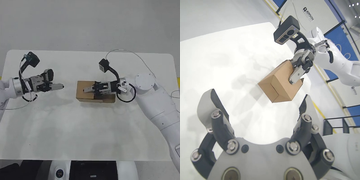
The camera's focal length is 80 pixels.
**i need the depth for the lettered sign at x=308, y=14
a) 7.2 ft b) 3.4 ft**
a

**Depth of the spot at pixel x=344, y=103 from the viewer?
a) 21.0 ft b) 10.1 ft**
b

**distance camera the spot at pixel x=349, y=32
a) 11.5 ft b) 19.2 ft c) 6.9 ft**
c

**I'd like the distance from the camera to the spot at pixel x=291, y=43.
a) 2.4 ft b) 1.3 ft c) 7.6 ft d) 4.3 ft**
c

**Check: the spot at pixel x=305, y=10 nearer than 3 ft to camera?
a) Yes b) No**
b

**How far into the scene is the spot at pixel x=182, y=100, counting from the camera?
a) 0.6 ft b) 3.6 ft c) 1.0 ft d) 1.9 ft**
a

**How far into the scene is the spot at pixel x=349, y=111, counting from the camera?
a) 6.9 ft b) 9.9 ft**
b

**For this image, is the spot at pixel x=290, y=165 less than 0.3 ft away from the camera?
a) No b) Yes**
b

